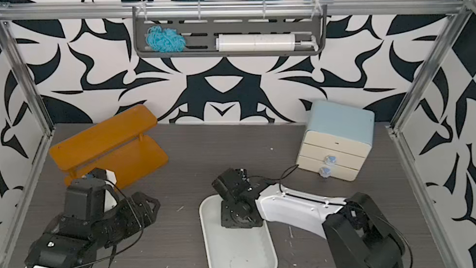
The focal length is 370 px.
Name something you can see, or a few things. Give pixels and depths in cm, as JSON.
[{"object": "white roll on rack", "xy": [224, 42], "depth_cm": 91.3}, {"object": "cream blue drawer box", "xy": [338, 141], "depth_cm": 98.7}, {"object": "teal scrunchy sponge", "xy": [160, 39], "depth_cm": 92.3}]
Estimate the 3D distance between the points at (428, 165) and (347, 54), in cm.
43.1
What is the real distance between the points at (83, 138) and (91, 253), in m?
0.485
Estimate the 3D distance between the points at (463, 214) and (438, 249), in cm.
11.3
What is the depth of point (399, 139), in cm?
124.1
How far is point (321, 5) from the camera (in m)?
0.923
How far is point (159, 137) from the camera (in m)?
1.207
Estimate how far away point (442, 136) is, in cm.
104.8
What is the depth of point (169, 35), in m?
0.924
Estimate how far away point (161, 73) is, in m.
1.112
